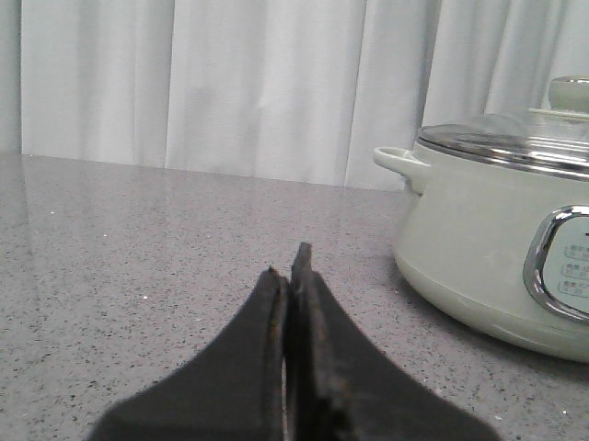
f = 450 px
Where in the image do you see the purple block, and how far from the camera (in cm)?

I can't answer that: there isn't a purple block in the photo.

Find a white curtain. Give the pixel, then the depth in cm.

[230, 82], 74.6 centimetres

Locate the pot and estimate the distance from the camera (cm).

[502, 249], 30.0 centimetres

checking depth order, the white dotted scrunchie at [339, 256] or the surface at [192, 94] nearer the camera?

There isn't a white dotted scrunchie in this view.

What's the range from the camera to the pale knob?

It's about 35.3 centimetres away.

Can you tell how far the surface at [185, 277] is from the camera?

Around 39.3 centimetres.

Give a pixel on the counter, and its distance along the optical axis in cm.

[138, 266], 40.5 centimetres

